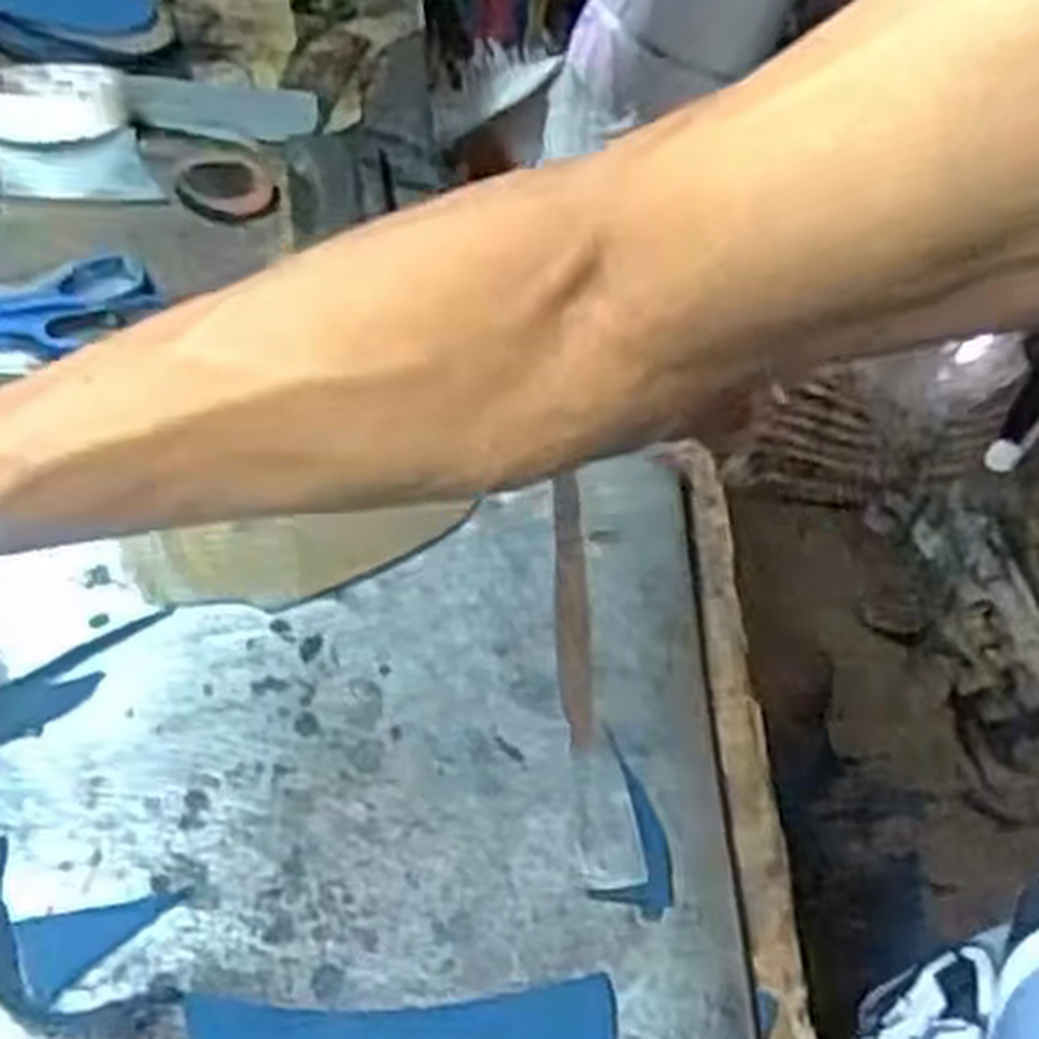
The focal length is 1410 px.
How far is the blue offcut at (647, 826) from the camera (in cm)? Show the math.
Opposite edges: (613, 739), (597, 899)
Actual size ≈ 5.5 cm
Size in pixels = √((613 − 597)² + (899 − 739)²) = 161 px
Depth = focal length × actual size / size in pixels = 1410 × 5.5 / 161 = 48.2 cm
